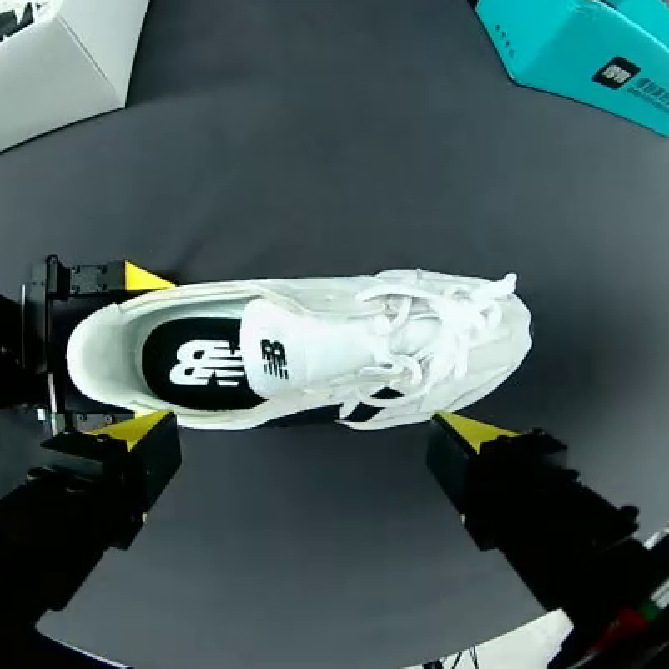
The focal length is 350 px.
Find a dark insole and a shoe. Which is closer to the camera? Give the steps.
Dark insole: pixel (192, 361), depth ≈ 21.1 cm
Shoe: pixel (392, 346), depth ≈ 17.2 cm
Compare the depths: 17.2 < 21.1
Answer: shoe
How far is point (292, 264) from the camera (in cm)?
26.3
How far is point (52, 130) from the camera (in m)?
0.27
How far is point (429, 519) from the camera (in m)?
0.25
